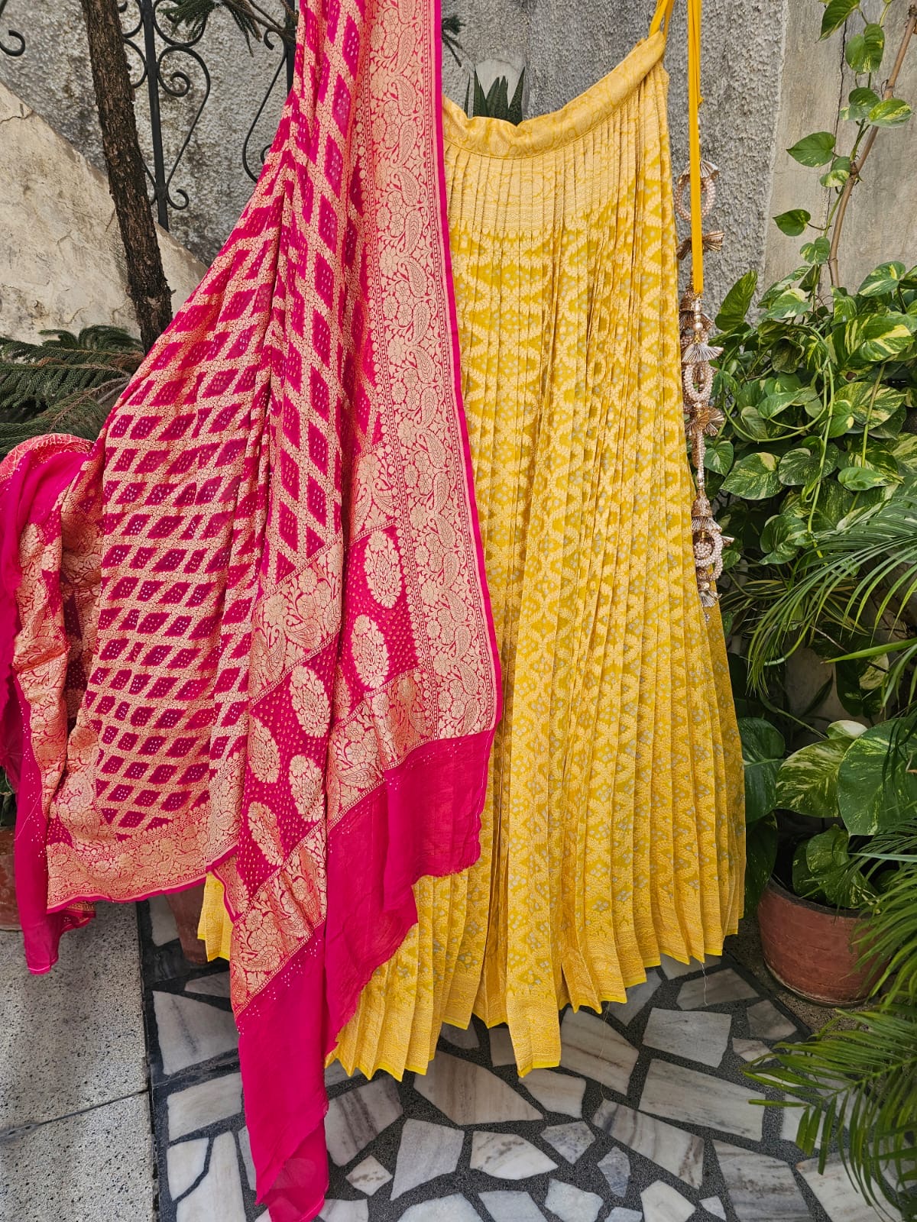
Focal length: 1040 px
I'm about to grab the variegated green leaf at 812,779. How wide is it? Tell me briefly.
About 6.8 cm.

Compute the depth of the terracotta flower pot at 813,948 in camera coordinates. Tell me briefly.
125.7 cm or so.

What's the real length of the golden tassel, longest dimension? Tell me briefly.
Maybe 46.4 cm.

